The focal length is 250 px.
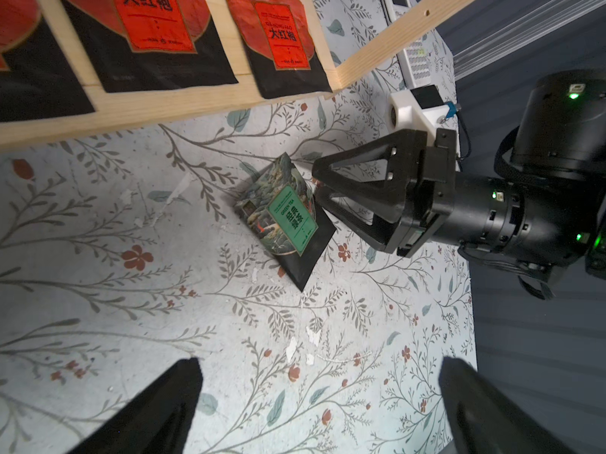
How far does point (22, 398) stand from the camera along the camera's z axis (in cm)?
12.2

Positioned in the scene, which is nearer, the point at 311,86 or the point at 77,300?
the point at 77,300

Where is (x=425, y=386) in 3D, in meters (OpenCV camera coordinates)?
(0.170, 0.206, 0.341)

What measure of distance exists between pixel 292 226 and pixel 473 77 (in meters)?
0.654

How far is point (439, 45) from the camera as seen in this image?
519mm

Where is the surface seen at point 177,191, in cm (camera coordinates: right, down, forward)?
(-8.2, -2.2, 17.2)

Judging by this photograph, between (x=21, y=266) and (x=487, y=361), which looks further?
(x=487, y=361)

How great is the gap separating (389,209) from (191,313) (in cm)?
14.7

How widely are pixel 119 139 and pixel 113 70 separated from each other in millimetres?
36

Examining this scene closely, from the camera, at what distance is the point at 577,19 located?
0.456m

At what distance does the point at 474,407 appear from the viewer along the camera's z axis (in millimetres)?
72

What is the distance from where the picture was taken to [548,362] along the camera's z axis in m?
0.432

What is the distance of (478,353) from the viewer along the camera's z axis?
0.516 meters

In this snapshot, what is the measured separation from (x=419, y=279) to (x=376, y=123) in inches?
8.46

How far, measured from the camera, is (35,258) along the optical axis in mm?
129

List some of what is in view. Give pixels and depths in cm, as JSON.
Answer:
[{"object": "red-label tea bags", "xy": [155, 27], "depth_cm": 14.8}, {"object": "green tea bag", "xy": [286, 220], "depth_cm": 21.4}, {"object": "table cover", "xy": [71, 235], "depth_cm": 13.8}]

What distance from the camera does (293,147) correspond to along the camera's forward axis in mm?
239
